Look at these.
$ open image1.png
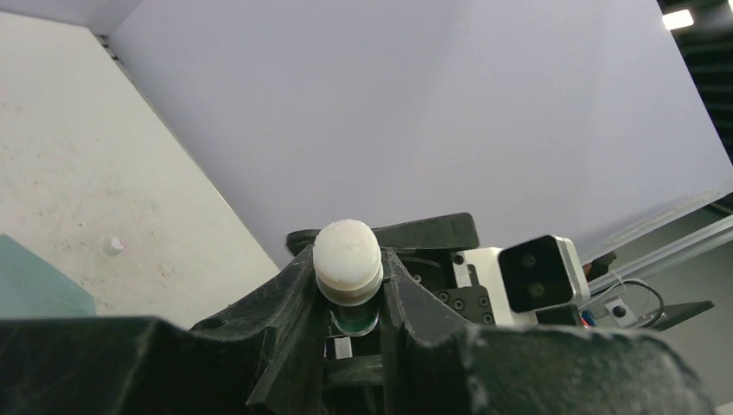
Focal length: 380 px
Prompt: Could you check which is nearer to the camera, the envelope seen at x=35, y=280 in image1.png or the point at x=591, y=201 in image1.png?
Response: It's the envelope seen at x=35, y=280 in image1.png.

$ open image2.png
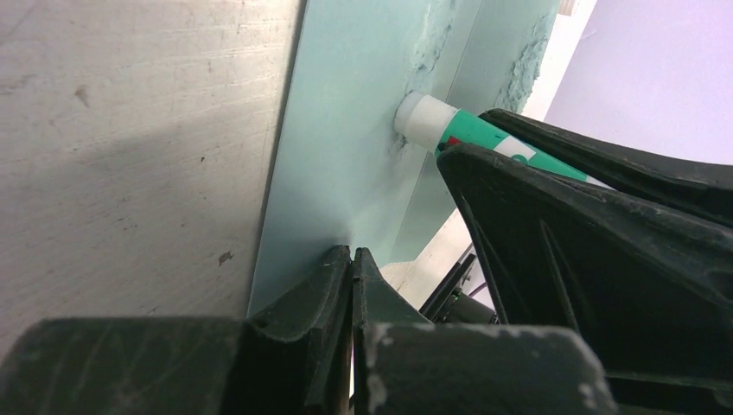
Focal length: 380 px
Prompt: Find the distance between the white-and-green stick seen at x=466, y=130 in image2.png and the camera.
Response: Looks like 0.127 metres.

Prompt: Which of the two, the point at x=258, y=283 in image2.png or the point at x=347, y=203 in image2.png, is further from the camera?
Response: The point at x=347, y=203 in image2.png is farther.

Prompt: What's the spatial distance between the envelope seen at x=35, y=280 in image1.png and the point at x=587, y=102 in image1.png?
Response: About 0.955 metres.

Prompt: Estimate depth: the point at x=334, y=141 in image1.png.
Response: I'd estimate 0.819 metres.

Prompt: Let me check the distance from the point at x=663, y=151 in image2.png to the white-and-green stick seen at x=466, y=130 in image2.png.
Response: About 0.590 metres, straight-line.

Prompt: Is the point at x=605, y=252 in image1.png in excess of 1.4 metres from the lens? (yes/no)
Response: No

